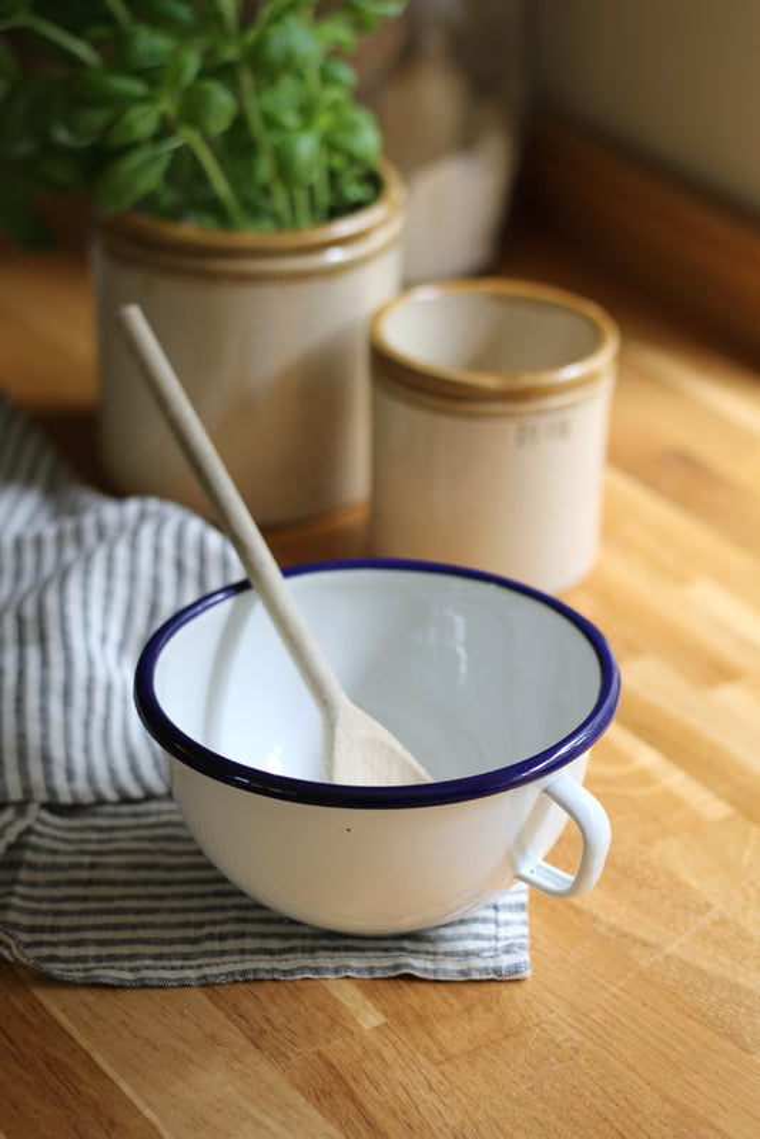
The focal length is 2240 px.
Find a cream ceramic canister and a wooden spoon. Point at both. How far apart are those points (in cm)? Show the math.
Cream ceramic canister: at (248, 352), depth ≈ 96.5 cm
Wooden spoon: at (341, 716), depth ≈ 75.4 cm
Gap across the image ≈ 14.9 cm
Depth gap = 96.5 − 75.4 = 21.1 cm
Straight-line distance = √(gap across the image² + depth gap²) = √(14.9² + 21.1²) = 25.8 cm
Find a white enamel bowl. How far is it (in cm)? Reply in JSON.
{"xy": [431, 693], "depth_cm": 81.6}
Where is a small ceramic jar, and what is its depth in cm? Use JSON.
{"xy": [491, 428], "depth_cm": 90.6}
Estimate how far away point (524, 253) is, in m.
1.298
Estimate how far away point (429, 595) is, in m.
0.804
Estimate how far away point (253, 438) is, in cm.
98.5
